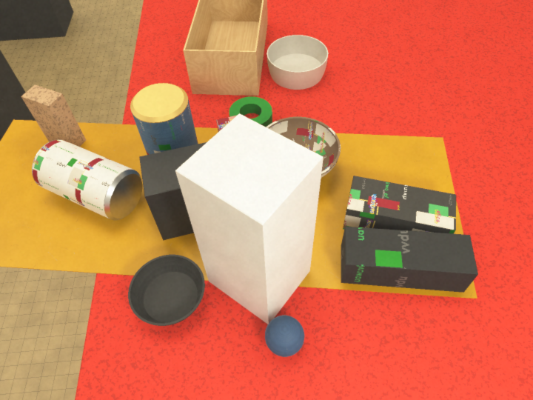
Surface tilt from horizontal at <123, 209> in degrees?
90
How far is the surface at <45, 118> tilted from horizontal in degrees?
90
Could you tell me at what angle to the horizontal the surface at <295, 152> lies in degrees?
0
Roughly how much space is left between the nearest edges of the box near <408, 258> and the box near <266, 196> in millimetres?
35
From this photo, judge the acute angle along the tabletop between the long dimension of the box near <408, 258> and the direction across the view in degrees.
6
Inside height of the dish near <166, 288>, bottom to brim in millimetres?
20
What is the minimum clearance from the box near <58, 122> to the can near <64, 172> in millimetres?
24
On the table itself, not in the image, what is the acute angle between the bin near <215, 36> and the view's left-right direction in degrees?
86
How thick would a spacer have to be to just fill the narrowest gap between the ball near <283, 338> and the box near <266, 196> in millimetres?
4
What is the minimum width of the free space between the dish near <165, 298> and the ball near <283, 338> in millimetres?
73
